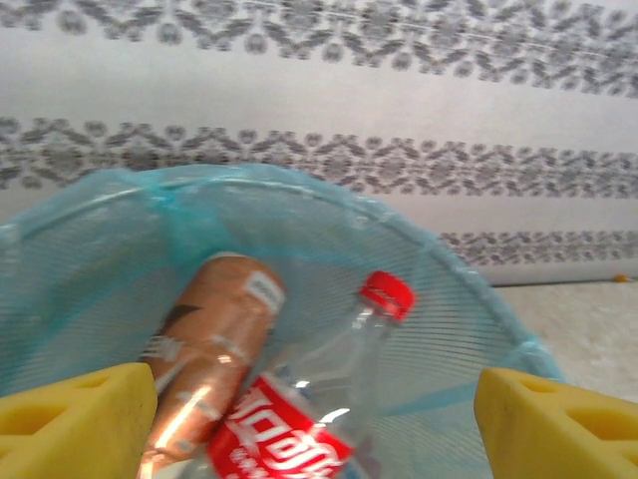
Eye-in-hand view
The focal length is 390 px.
If the brown bottle at 200,356 slides left in the image, does the sideways gap between it and the red-capped bottle at 297,424 get smaller?
No.

Swiping the brown bottle at 200,356 toward the gripper: right or left, from the camera's view?
Right.

